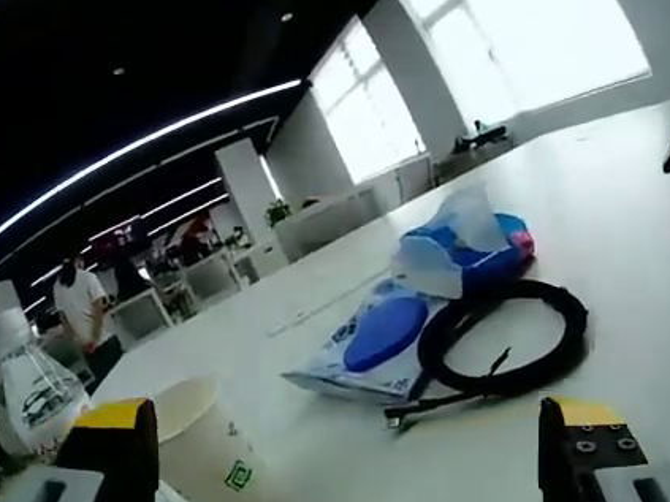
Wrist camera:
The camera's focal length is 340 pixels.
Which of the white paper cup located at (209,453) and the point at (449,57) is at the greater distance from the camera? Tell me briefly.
The point at (449,57) is the more distant one.

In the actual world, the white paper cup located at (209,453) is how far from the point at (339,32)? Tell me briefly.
About 3.95 m, straight-line.

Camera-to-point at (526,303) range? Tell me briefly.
Its depth is about 0.27 m.

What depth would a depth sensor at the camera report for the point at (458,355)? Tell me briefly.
Looks like 0.25 m.

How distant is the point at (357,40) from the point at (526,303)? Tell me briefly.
I'd say 3.52 m.

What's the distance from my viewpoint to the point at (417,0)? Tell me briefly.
It's about 2.12 m away.

